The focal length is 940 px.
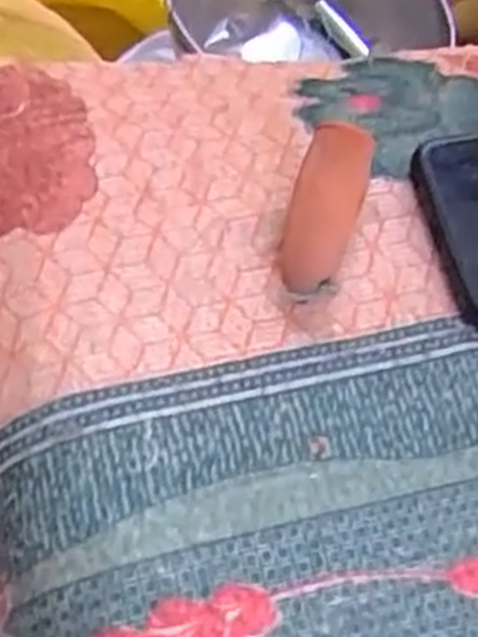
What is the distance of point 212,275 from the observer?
32.8 cm

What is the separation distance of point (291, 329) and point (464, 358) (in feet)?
0.199

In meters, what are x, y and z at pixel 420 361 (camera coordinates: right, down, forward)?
(0.062, 0.015, 0.322)

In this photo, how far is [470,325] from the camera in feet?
1.078

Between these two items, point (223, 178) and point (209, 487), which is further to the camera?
point (223, 178)

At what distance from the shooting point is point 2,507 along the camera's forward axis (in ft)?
0.994

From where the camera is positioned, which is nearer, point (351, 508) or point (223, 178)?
point (351, 508)

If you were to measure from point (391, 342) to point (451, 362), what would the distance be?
0.022m

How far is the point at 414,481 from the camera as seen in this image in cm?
30.6

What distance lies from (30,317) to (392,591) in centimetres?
14.6

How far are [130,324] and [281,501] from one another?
7.7cm

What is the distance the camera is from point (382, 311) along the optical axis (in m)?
0.330

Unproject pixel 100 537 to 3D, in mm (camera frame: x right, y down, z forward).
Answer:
(-41, 65, 285)

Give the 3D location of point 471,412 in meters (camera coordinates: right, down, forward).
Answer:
(0.078, 0.032, 0.315)

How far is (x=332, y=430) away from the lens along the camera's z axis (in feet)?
1.014

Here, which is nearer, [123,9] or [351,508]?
[351,508]

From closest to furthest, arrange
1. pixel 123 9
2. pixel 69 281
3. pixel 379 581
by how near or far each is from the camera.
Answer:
pixel 379 581
pixel 69 281
pixel 123 9

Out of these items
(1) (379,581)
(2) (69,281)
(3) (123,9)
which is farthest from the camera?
(3) (123,9)

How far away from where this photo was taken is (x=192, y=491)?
29.3cm

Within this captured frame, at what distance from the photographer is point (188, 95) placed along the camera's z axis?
0.378 metres

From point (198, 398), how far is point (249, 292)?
0.043 metres

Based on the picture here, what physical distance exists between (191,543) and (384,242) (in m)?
0.129

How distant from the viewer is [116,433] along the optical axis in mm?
297
